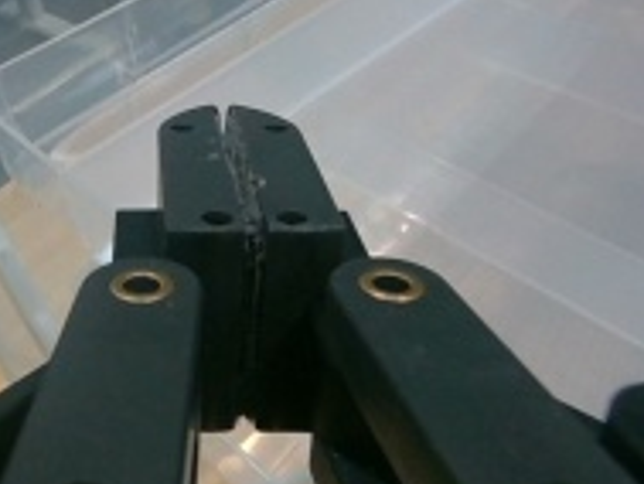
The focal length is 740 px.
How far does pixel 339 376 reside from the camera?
0.079 meters

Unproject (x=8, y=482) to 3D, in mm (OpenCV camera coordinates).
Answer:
(-22, 17, 51)

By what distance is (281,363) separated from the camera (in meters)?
0.092

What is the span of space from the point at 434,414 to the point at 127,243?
0.148ft

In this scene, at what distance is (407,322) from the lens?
0.244ft

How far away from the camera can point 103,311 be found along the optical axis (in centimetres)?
7.1

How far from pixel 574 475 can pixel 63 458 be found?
0.037 metres

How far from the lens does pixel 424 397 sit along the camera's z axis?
6.5 cm

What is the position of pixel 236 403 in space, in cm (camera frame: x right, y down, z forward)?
(-1.1, 2.0, 9.3)

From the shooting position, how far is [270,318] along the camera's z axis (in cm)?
9.0

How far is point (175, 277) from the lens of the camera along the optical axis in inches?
3.04

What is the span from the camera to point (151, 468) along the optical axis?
0.178 ft

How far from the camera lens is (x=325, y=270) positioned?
89 millimetres

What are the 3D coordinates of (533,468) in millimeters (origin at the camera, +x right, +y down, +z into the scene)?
(15, 16, 58)
